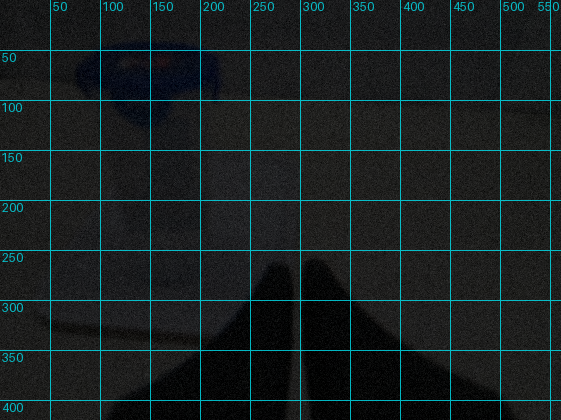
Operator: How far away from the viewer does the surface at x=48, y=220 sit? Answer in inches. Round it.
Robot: 17 inches
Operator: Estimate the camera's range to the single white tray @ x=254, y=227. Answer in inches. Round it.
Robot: 18 inches
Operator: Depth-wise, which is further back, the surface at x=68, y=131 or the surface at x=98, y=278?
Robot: The surface at x=68, y=131
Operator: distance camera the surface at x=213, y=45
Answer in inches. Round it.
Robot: 26 inches
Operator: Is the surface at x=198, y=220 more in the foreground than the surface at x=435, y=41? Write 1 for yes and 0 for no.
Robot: 1
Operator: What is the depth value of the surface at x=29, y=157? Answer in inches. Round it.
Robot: 21 inches
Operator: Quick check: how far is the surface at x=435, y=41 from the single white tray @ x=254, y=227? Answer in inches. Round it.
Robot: 16 inches
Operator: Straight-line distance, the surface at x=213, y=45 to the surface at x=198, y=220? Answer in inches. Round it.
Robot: 16 inches
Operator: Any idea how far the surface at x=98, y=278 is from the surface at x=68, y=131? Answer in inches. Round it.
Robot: 12 inches
